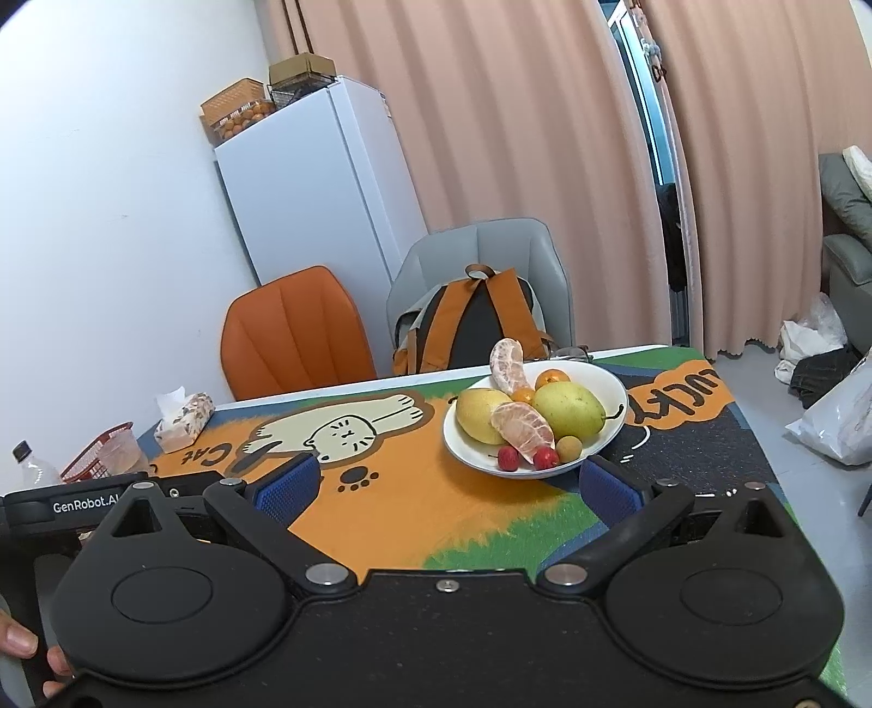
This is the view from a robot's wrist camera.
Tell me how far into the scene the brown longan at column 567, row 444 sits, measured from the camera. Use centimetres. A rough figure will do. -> I'd say 38 centimetres.
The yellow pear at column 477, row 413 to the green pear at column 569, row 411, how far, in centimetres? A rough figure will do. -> It's about 10 centimetres.
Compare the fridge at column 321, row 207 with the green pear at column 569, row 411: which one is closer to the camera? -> That would be the green pear.
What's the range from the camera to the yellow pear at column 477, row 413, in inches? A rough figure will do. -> The yellow pear at column 477, row 413 sits about 17 inches away.
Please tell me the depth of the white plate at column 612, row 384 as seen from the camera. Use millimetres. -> Around 436 millimetres.
